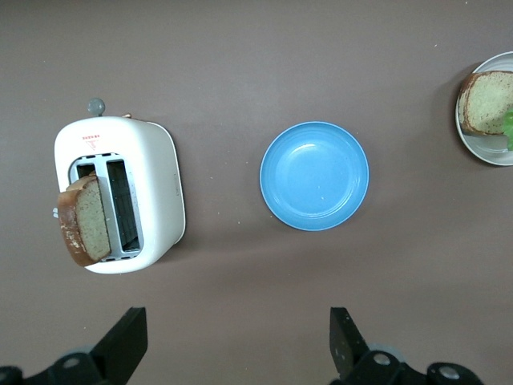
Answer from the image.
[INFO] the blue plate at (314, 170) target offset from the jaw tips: 11.3 cm to the right / 7.3 cm up / 42.4 cm forward.
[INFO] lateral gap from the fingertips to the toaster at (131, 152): 16.4 cm to the left.
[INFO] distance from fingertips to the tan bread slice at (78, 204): 29.5 cm.
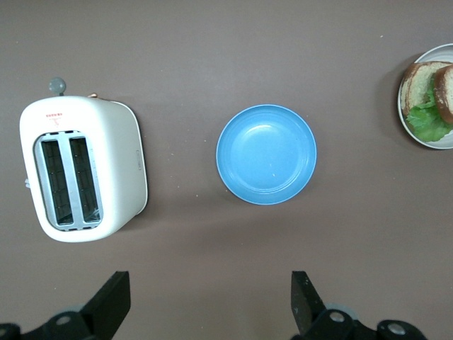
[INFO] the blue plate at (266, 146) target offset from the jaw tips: 8.6 cm to the right / 8.0 cm up / 40.1 cm forward.
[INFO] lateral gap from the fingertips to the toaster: 21.5 cm to the left.
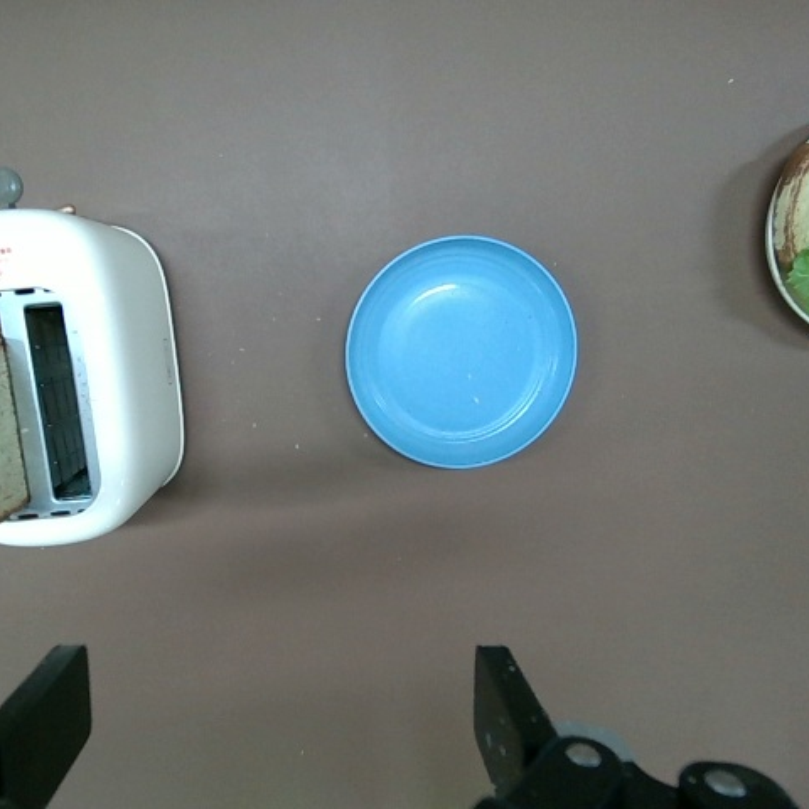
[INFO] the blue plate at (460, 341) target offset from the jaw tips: 12.8 cm to the right / 8.8 cm up / 41.9 cm forward.
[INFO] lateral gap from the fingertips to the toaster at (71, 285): 15.0 cm to the left.
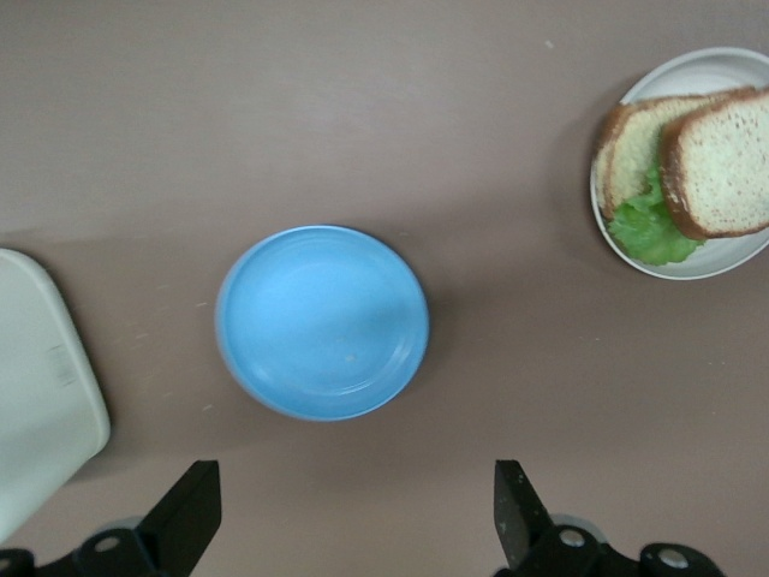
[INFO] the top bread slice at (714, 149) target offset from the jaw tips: 26.8 cm to the right / 15.8 cm up / 21.6 cm forward.
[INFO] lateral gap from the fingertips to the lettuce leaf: 23.7 cm to the right.
